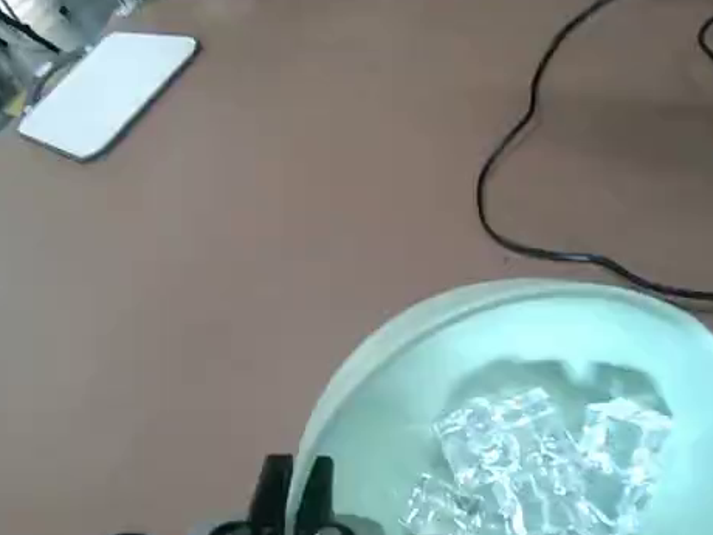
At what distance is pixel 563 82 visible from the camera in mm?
502

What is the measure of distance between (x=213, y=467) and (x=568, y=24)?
1.551 feet

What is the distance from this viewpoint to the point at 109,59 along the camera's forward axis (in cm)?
97.7

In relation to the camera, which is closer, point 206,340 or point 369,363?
point 369,363

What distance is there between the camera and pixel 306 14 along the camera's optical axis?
776 millimetres

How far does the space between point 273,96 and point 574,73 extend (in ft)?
1.09

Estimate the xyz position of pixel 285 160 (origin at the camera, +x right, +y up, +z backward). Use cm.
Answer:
(-7.1, 10.6, -60.5)

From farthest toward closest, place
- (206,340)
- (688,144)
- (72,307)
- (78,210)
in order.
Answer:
1. (78,210)
2. (72,307)
3. (206,340)
4. (688,144)

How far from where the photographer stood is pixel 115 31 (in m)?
1.07

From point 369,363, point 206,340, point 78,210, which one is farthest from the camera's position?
point 78,210

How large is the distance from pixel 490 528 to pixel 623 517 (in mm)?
38

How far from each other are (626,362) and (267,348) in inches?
13.12

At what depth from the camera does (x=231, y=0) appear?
0.91m

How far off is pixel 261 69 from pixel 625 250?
51.3cm

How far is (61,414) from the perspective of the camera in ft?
1.71

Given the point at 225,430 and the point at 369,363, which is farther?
the point at 225,430

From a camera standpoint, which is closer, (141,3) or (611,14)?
(611,14)

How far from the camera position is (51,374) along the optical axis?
56.0 cm

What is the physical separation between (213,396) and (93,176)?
44.4 centimetres

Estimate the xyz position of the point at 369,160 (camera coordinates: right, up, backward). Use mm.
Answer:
(11, 96, -549)

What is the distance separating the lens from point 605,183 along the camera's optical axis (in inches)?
16.69

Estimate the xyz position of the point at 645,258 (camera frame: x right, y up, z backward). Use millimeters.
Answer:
(178, 5, -377)

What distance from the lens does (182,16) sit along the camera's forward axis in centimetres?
96.7
